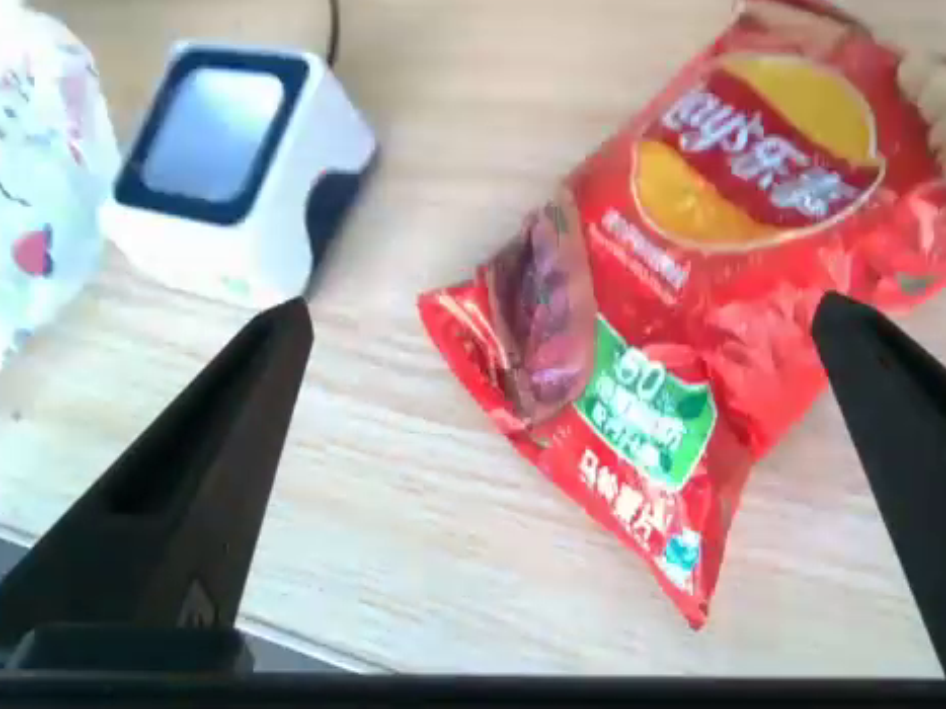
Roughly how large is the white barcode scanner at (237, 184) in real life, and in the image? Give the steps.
True size ~ 13.4 cm
Opposite edges: (189, 291), (298, 51)
Size in pixels = sqrt((298 - 189)**2 + (291 - 51)**2) = 264 px
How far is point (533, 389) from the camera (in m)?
0.262
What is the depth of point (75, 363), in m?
0.369
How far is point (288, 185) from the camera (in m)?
0.309
